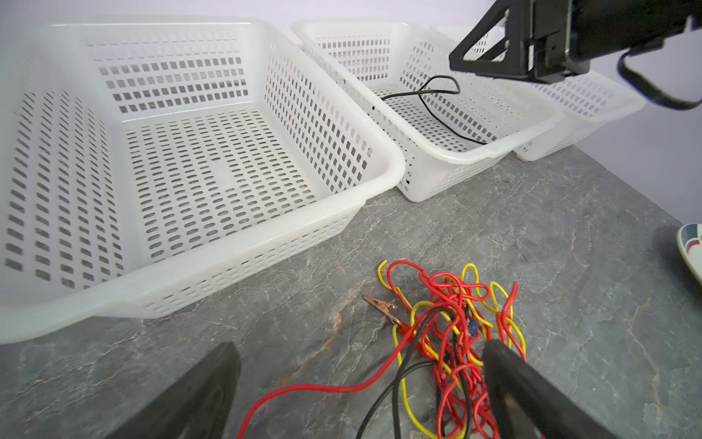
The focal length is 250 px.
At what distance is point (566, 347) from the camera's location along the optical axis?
247 mm

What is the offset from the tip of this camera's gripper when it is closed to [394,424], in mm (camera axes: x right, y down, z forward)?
(30, 94, 90)

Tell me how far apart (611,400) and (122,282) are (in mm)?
381

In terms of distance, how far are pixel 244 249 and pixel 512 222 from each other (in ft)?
1.131

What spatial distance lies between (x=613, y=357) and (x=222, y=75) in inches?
22.48

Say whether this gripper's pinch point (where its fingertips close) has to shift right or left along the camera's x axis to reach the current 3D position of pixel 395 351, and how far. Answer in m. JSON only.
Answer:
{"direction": "right", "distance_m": 0.036}

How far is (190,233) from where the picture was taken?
250 millimetres

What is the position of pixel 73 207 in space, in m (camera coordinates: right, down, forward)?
(-0.216, -0.006, 0.189)

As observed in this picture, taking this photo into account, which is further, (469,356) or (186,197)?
(186,197)

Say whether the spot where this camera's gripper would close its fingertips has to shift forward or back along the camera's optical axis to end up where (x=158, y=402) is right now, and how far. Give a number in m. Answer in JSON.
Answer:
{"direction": "back", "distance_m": 0.029}

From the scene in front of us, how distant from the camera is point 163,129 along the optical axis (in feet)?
1.081

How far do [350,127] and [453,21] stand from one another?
0.559 meters

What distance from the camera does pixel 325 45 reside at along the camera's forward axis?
416 millimetres

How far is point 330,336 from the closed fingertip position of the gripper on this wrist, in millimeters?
134

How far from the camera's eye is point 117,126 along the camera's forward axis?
0.316 meters

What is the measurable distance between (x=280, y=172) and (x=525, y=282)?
0.320 metres

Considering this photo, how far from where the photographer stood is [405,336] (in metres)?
0.218

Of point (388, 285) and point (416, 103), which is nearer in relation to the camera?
point (388, 285)

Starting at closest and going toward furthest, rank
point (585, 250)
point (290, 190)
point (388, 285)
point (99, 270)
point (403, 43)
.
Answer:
point (99, 270), point (388, 285), point (290, 190), point (585, 250), point (403, 43)

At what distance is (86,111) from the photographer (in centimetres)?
27.8

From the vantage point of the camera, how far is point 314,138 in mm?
303

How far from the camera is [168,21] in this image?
12.08 inches

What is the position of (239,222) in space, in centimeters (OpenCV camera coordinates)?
(-12.5, 0.7, 26.5)

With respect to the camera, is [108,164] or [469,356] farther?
[108,164]

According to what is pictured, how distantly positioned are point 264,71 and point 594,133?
679 mm

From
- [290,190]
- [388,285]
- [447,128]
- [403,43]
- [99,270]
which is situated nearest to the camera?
[99,270]

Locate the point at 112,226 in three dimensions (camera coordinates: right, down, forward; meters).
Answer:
(-0.219, 0.009, 0.222)
